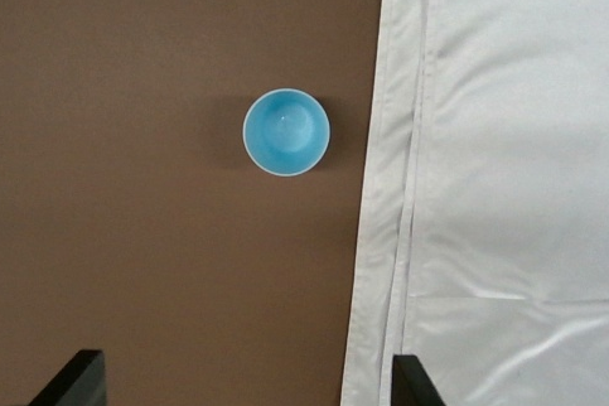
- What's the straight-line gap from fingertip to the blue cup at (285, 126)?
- 0.366 metres.
